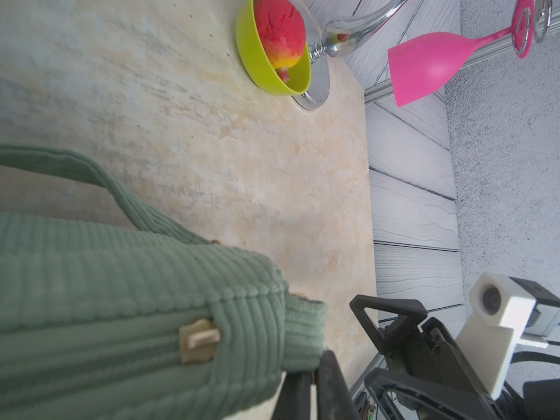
Question: What distance is there between pixel [32, 66] and pixel [211, 144], in centimetres? Leave out the unit.
Answer: 12.4

Question: Tell me if pixel [211, 144] is beyond 11 centimetres from the camera. (yes/no)
Answer: Yes.

Question: Tell me which of pixel [347, 277] and pixel [183, 177] is more distant from the lens.
Answer: pixel [347, 277]

Question: If you measured from the camera, would pixel [369, 326] or pixel [452, 131] be closer?
Answer: pixel [369, 326]

